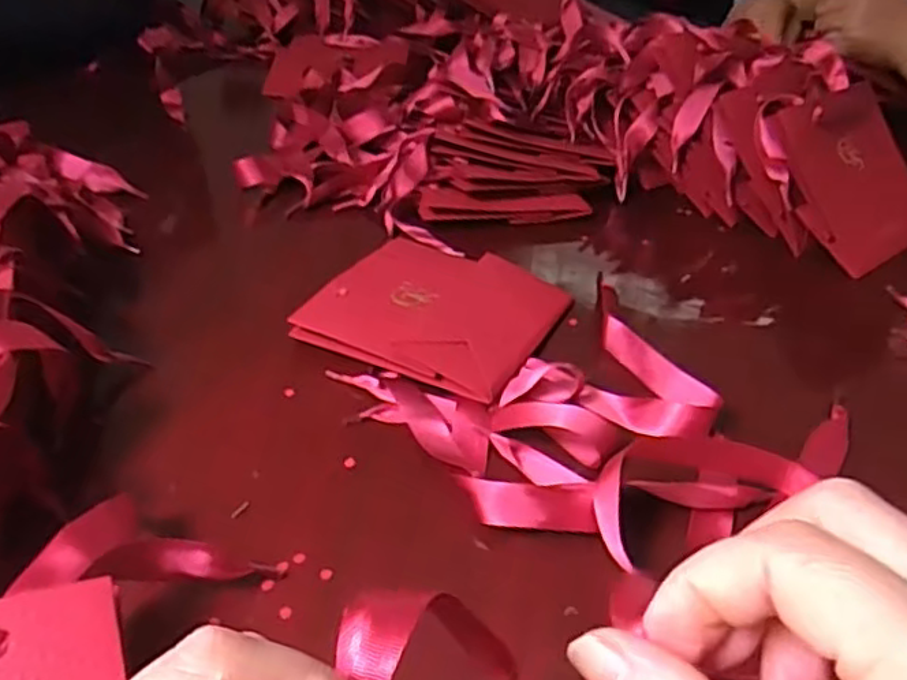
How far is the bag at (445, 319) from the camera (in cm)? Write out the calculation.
Opposite edges: (289, 323), (570, 297)
True size ~ 18.4 cm
Apparent size = sqrt((570 - 289)**2 + (323 - 297)**2) = 282 px
Focal length ~ 790 px
Distance = focal length * true size / apparent size = 790 * 18.4 / 282 = 51.5 cm
